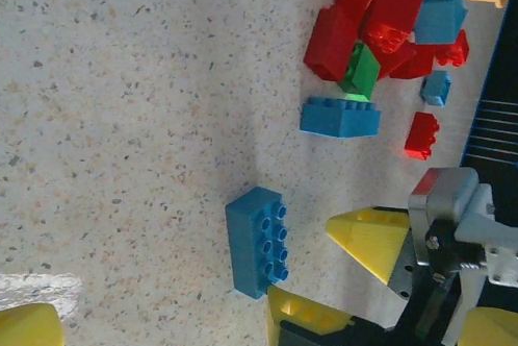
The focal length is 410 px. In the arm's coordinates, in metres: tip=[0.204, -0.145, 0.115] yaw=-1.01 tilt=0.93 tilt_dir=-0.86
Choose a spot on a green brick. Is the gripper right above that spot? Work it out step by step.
Green brick: pixel (363, 69)
Spot straight below the gripper: (40, 211)
Gap right in the picture: about 0.240 m
Gap up in the picture: about 0.036 m
Picture right, in the arm's axes = (cos(yaw), sin(yaw)) = (cos(-1.01), sin(-1.01)) = (0.532, -0.847)
Picture up, in the arm's axes = (-sin(yaw), cos(yaw)) = (0.847, 0.532)
Move = gap right * picture right + gap up * picture up = 0.240 * (0.532, -0.847) + 0.036 * (0.847, 0.532) = (0.158, -0.184) m
Goal = tip + move = (0.204, -0.145) + (0.158, -0.184) = (0.362, -0.329) m
Distance to move = sqrt(0.158^2 + (-0.184)^2) = 0.243 m
Lined up (within 0.02 m)? 0.243 >= 0.02, so no
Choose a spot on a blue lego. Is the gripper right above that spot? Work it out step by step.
Blue lego: pixel (255, 217)
Spot straight below the gripper: (40, 211)
Gap right in the picture: about 0.107 m
Gap up in the picture: about -0.036 m
Picture right, in the arm's axes = (cos(yaw), sin(yaw)) = (cos(-1.01), sin(-1.01)) = (0.532, -0.847)
Picture up, in the arm's axes = (-sin(yaw), cos(yaw)) = (0.847, 0.532)
Move = gap right * picture right + gap up * picture up = 0.107 * (0.532, -0.847) + (-0.036) * (0.847, 0.532) = (0.026, -0.110) m
Goal = tip + move = (0.204, -0.145) + (0.026, -0.110) = (0.230, -0.255) m
Distance to move = sqrt(0.026^2 + (-0.110)^2) = 0.113 m
Lined up (within 0.02 m)? 0.113 >= 0.02, so no
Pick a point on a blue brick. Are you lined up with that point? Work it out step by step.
Blue brick: pixel (442, 16)
Spot straight below the gripper: (40, 211)
Gap right in the picture: about 0.302 m
Gap up in the picture: about 0.074 m
Picture right, in the arm's axes = (cos(yaw), sin(yaw)) = (cos(-1.01), sin(-1.01)) = (0.532, -0.847)
Picture up, in the arm's axes = (-sin(yaw), cos(yaw)) = (0.847, 0.532)
Move = gap right * picture right + gap up * picture up = 0.302 * (0.532, -0.847) + 0.074 * (0.847, 0.532) = (0.223, -0.216) m
Goal = tip + move = (0.204, -0.145) + (0.223, -0.216) = (0.427, -0.361) m
Distance to move = sqrt(0.223^2 + (-0.216)^2) = 0.310 m
Lined up (within 0.02 m)? 0.310 >= 0.02, so no
